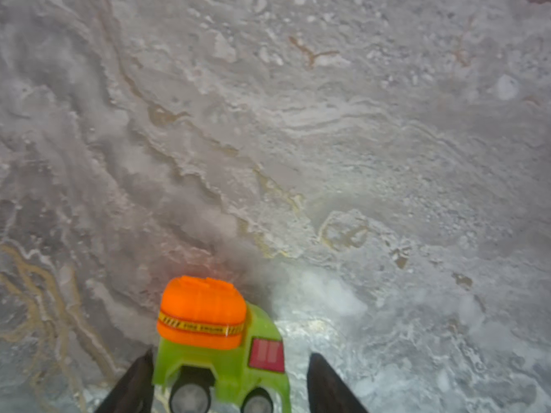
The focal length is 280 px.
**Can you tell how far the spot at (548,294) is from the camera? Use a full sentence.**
The camera sees the spot at (548,294) at a depth of 15.8 centimetres.

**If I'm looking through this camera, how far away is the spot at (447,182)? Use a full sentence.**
The spot at (447,182) appears at a camera distance of 13.7 centimetres.

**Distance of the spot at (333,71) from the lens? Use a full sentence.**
The range from the camera to the spot at (333,71) is 11.8 centimetres.

